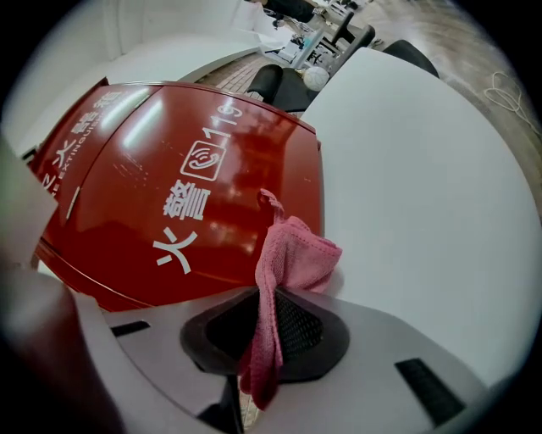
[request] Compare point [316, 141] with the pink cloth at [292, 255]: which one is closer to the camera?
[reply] Of point [316, 141] and the pink cloth at [292, 255], nearest the camera position is the pink cloth at [292, 255].
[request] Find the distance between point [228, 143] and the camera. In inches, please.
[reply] Point [228, 143] lies at roughly 5.1in from the camera.
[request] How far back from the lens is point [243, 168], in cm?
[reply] From the lens, point [243, 168] is about 13.0cm away.
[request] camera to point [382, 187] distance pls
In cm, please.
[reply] The depth of point [382, 187] is 11.1cm.
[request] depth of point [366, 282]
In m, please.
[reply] From where the picture was taken, point [366, 282] is about 0.105m away.
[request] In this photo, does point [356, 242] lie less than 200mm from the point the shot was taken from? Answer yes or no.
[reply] yes
